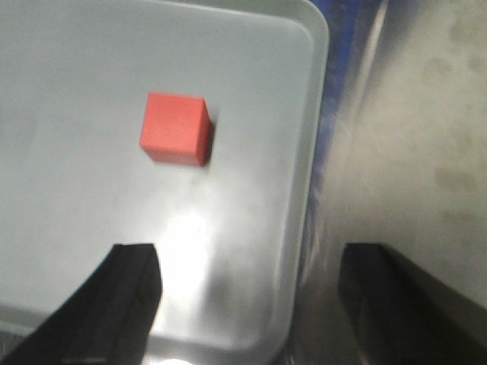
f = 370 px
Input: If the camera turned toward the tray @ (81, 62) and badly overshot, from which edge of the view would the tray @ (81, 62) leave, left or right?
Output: right
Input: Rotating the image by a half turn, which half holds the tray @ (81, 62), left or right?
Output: right
